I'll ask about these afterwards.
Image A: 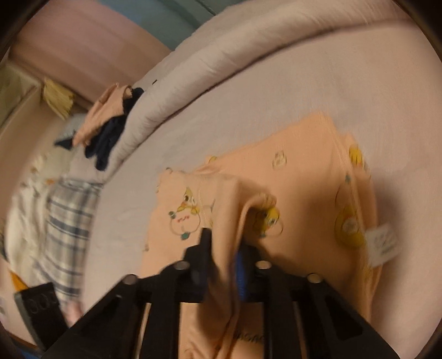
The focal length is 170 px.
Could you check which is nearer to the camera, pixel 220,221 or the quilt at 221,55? Pixel 220,221.
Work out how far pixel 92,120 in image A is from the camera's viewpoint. 12.6 in.
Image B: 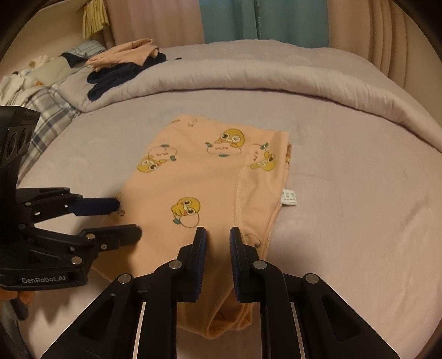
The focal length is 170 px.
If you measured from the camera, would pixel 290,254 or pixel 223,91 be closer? Pixel 290,254.
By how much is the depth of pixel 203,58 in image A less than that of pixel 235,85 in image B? 3.5 in.
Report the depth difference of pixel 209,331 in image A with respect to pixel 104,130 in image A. -10.4 in.
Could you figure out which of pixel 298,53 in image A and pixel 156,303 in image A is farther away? Pixel 298,53 in image A.
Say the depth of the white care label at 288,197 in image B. 4.9 in.
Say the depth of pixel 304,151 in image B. 6.3 in.
